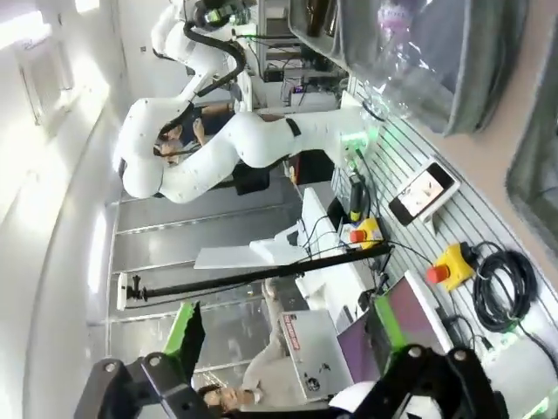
> Tell me the distance from the viewpoint to pixel (255, 201).
around 14.4 ft
> Tell me the distance from the viewpoint to pixel (79, 296).
around 8.3 ft
> Tell me the distance from the viewpoint to pixel (493, 266).
around 1.6 ft
> Tell me the distance from the viewpoint to pixel (393, 337).
around 0.3 ft
> Tell me the distance from the viewpoint to pixel (54, 39).
around 6.5 ft
